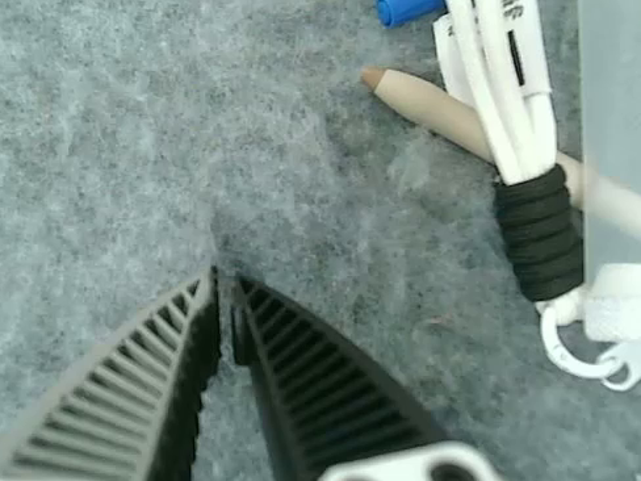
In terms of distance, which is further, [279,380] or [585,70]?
[585,70]

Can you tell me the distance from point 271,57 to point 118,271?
68 mm

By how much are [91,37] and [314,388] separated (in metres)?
0.111

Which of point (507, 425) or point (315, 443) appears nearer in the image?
point (315, 443)

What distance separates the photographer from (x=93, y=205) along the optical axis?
0.146 meters

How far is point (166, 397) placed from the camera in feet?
0.315

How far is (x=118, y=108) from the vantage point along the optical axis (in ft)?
0.492

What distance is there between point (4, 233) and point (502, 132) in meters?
0.125

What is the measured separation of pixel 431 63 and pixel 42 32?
0.103m

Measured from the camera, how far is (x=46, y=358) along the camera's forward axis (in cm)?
14.0

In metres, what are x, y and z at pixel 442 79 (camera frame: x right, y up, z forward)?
(0.032, 0.042, 0.158)

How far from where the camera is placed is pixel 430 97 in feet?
0.491

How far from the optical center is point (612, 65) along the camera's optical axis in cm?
15.6

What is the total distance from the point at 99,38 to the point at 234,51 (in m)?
0.036

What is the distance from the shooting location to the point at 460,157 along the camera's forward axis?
0.510 ft

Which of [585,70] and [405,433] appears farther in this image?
[585,70]

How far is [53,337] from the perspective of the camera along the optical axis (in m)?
0.141

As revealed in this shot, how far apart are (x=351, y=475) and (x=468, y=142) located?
0.318 feet

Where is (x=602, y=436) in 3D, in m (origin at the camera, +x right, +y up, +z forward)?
(0.067, -0.047, 0.148)

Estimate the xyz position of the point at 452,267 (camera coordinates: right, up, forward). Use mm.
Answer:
(33, -7, 151)

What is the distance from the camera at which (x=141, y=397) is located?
0.315 ft
